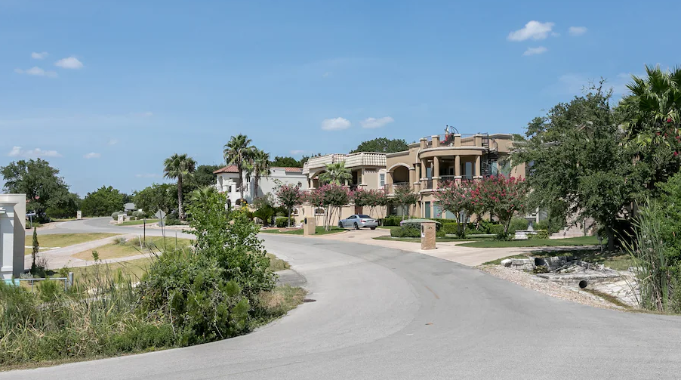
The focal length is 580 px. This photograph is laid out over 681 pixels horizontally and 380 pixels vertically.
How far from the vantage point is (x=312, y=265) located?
25.7 metres

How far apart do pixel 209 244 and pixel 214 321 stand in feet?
7.95

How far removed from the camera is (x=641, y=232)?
643 inches

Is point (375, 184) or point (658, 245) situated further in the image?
point (375, 184)

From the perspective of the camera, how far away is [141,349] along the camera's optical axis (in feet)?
35.8

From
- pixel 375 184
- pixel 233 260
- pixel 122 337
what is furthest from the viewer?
pixel 375 184

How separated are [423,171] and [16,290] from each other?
42.7 meters

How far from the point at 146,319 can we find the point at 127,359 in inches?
57.2

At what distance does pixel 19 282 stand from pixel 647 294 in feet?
50.8

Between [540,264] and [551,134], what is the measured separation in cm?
565

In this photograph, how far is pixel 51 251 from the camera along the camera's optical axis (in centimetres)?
4502

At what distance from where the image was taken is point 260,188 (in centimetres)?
7472

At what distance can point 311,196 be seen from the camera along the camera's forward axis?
5244 centimetres

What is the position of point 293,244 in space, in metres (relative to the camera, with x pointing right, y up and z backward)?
(-3.03, -3.49, -37.22)

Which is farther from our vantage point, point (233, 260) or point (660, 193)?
point (660, 193)

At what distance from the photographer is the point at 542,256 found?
961 inches

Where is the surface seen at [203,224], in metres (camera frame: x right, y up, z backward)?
(-3.26, -0.83, -13.84)

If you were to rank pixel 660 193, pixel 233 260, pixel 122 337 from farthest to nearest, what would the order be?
pixel 660 193
pixel 233 260
pixel 122 337

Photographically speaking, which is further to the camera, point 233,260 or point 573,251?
point 573,251

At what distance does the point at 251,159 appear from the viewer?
7270cm

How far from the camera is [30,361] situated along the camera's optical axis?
1020 cm

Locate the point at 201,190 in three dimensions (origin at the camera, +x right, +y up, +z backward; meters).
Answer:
(-3.59, -0.02, -14.99)

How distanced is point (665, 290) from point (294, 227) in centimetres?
4636
